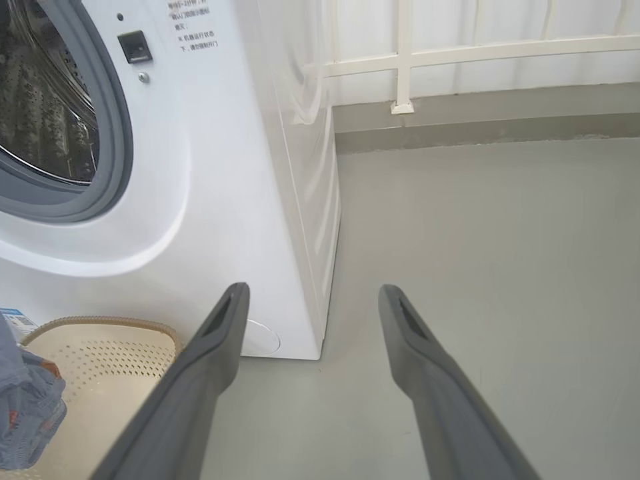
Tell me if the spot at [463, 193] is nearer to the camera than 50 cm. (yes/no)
no

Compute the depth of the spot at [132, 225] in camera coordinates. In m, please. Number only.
0.371

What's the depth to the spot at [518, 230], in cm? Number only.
67.6

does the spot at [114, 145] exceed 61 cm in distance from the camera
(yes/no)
no

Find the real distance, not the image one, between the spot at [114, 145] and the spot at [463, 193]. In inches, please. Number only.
29.3

